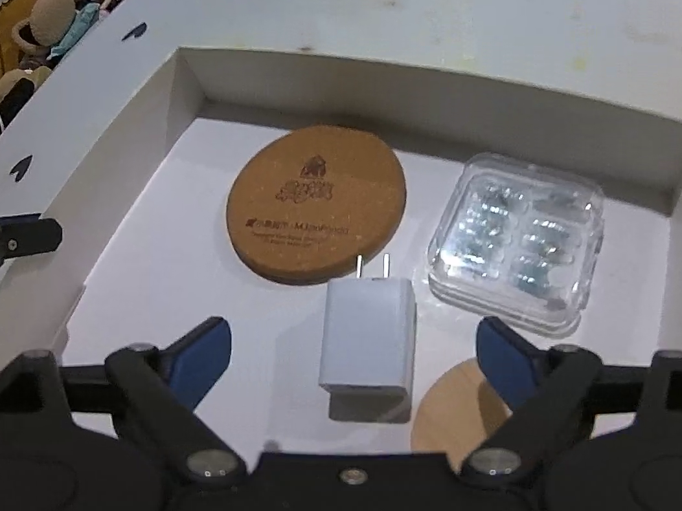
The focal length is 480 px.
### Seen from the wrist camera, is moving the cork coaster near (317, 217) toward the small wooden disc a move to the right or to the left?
Right.

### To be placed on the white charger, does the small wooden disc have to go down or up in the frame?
Up.

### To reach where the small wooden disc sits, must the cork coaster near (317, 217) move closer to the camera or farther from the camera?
Closer.

